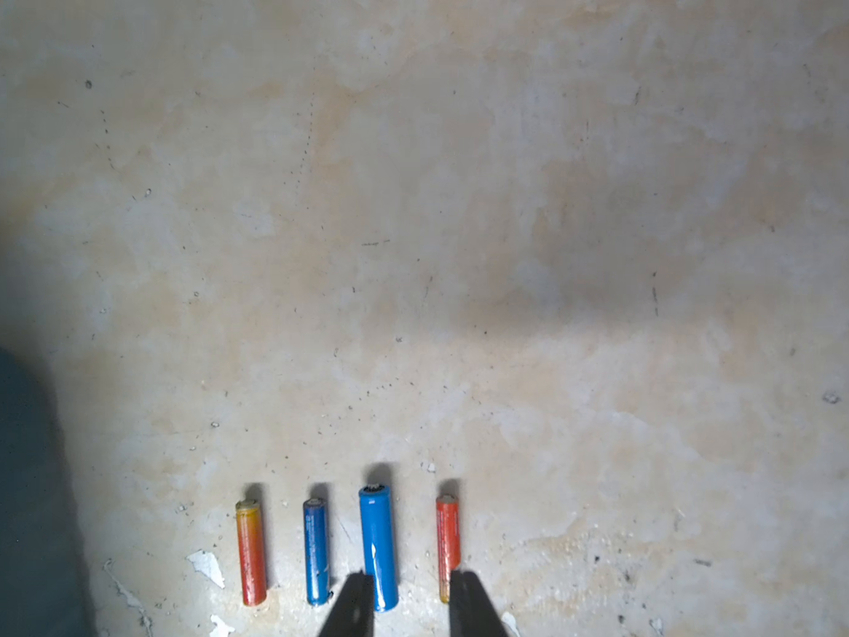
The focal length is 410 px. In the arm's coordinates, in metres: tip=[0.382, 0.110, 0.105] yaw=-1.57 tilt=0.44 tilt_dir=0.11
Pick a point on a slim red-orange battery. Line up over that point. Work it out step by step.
Slim red-orange battery: at (251, 546)
Spot straight below the gripper: (404, 477)
Error right in the image ~ -0.067 m
Error up in the image ~ -0.028 m
Image right, in the arm's axes = (cos(yaw), sin(yaw)) = (cos(-1.57), sin(-1.57)) = (0.001, -1.000)
Image up, in the arm's axes = (-sin(yaw), cos(yaw)) = (1.000, 0.001)
Move = error right * image right + error up * image up = -0.067 * (0.001, -1.000) + (-0.028) * (1.000, 0.001) = (-0.028, 0.067) m
Target = tip + move = (0.382, 0.110) + (-0.028, 0.067) = (0.354, 0.177) m
Length of the move = sqrt((-0.028)**2 + 0.067**2) = 0.073 m
Lined up already (within 0.02 m)? 0.073 >= 0.02, so no
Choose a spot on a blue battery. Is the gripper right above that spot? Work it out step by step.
Blue battery: at (374, 495)
Spot straight below the gripper: (404, 477)
Error right in the image ~ -0.012 m
Error up in the image ~ -0.005 m
Image right, in the arm's axes = (cos(yaw), sin(yaw)) = (cos(-1.57), sin(-1.57)) = (0.001, -1.000)
Image up, in the arm's axes = (-sin(yaw), cos(yaw)) = (1.000, 0.001)
Move = error right * image right + error up * image up = -0.012 * (0.001, -1.000) + (-0.005) * (1.000, 0.001) = (-0.005, 0.012) m
Target = tip + move = (0.382, 0.110) + (-0.005, 0.012) = (0.377, 0.122) m
Length of the move = sqrt((-0.005)**2 + 0.012**2) = 0.013 m
Lined up (within 0.02 m)? 0.013 < 0.02, so yes
